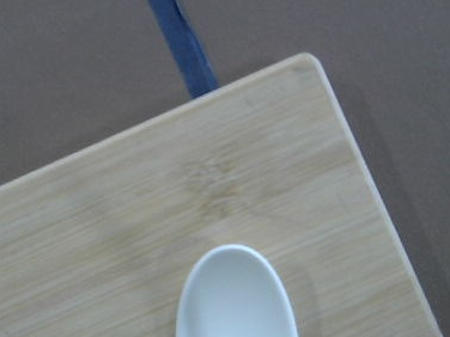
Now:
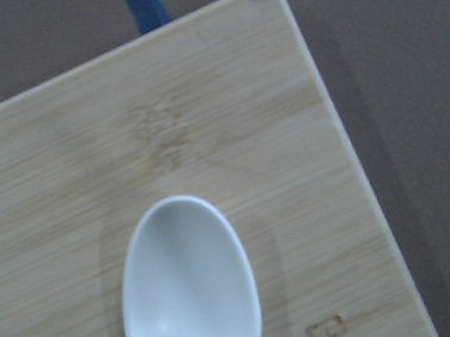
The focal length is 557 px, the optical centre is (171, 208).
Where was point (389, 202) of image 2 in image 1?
[413, 249]
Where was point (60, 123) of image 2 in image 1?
[121, 175]
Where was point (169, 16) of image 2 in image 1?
[216, 79]
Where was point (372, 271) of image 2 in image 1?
[399, 313]
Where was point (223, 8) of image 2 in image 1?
[268, 76]
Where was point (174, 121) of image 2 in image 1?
[222, 175]
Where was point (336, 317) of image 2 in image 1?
out of view
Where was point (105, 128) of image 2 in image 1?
[161, 180]
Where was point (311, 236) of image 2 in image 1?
[345, 280]
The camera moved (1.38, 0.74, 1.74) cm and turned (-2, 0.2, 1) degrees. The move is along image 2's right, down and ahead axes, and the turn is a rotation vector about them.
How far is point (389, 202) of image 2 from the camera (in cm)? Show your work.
In image 1: (413, 249)
Lens distortion: small
Without the rotation = (413, 249) rotated by (2, -0.2, -1) degrees = (411, 225)
Parallax in y = 225 − 202 = 23 px
Pixels from centre = 225 − 208 = 17 px
Depth = (focal length × move down − pixels from centre × move ahead) / parallax = (557 × 0.74 − 17 × 1.74) / 23 = (412.18 − 29.58) / 23 = 382.6 / 23 = 16.6 cm
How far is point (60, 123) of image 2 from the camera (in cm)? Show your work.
In image 1: (121, 175)
Lens distortion: small
Without the rotation = (121, 175) rotated by (2, -0.2, -1) degrees = (118, 156)
Parallax in x = 118 − 60 = 58 px
Pixels from centre = 118 − 171 = -53 px
Depth = (focal length × move right − pixels from centre × move ahead) / parallax = (557 × 1.38 − (-53) × 1.74) / 58 = (768.66 − (-92.22)) / 58 = 860.88 / 58 = 14.8 cm
